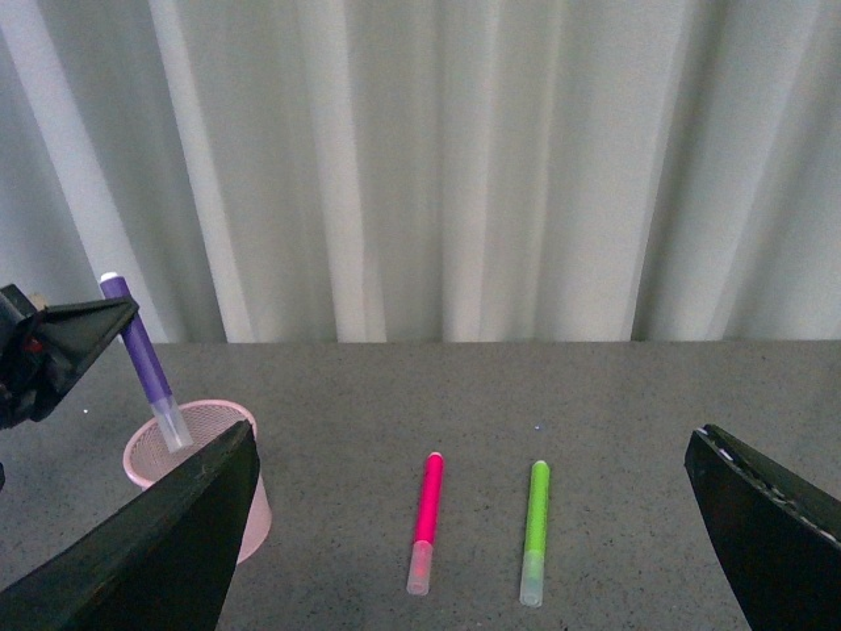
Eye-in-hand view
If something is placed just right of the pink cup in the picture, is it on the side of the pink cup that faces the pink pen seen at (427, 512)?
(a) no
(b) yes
(b)
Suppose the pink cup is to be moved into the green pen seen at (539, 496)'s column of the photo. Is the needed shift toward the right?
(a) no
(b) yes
(b)
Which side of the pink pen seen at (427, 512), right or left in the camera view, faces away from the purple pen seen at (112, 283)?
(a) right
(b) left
(a)
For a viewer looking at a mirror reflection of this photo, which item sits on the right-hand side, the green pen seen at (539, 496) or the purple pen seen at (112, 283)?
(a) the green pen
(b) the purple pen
(b)
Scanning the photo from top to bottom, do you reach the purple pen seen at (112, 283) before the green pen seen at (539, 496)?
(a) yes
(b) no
(a)
